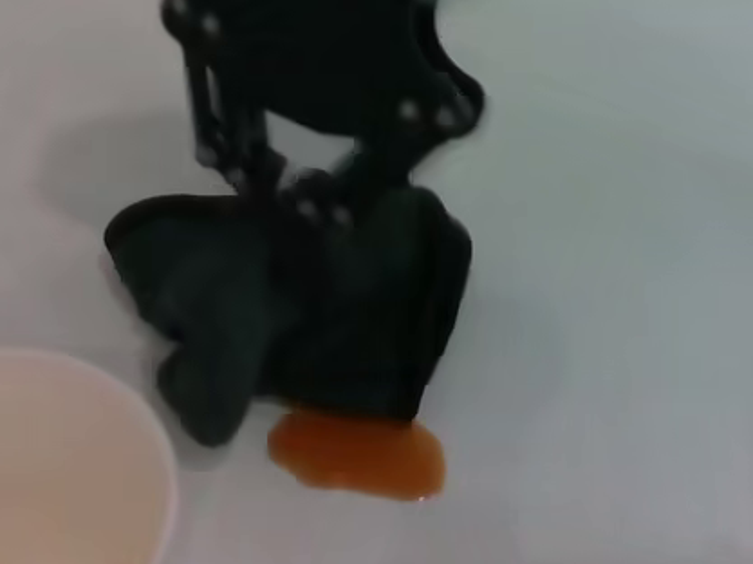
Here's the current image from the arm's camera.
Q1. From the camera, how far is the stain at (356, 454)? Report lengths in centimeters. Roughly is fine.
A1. 31 cm

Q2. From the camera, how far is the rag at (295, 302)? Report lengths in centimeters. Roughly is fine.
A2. 30 cm

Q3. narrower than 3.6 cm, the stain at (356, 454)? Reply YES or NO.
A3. YES

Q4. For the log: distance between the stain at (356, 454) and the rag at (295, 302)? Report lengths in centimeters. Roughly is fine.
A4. 5 cm

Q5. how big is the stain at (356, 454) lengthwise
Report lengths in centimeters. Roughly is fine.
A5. 5 cm

